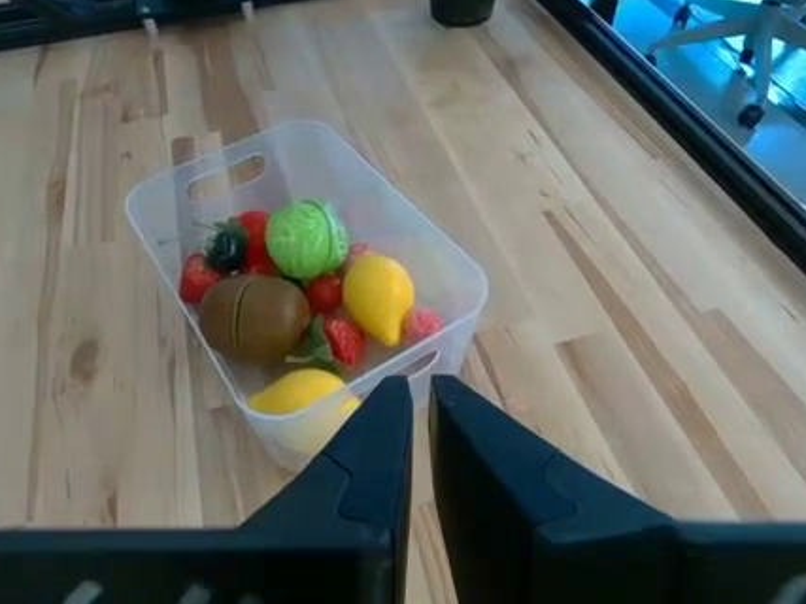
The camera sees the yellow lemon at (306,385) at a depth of 0.298 meters.
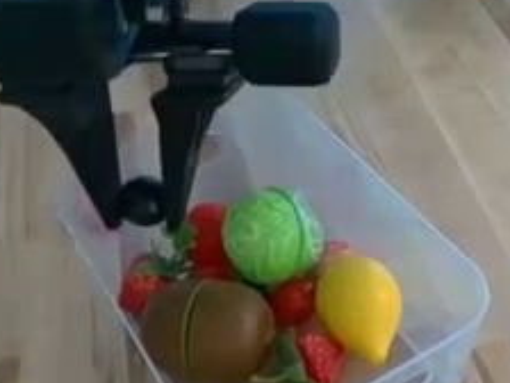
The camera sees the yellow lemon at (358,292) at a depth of 0.329 meters.
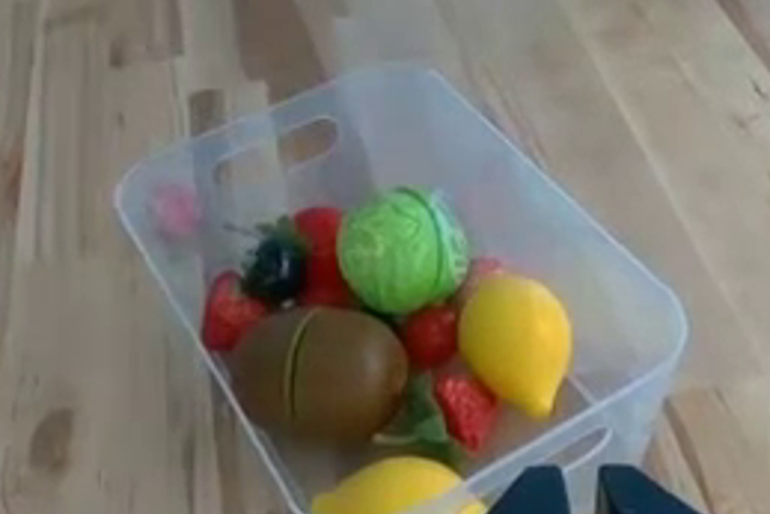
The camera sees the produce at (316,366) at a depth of 0.352 meters.
